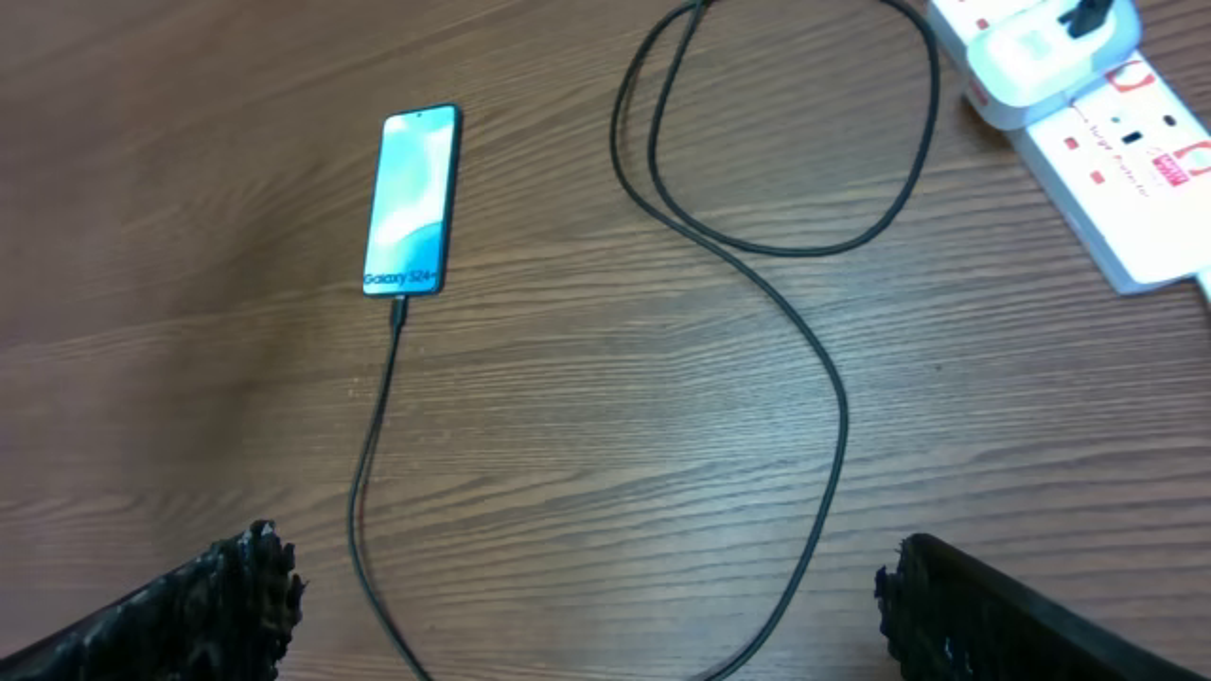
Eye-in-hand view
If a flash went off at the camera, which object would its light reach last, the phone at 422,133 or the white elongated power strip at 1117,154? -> the phone
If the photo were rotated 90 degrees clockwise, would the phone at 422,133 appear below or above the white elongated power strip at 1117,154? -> above
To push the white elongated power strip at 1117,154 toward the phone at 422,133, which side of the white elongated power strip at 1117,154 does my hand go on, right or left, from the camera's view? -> right
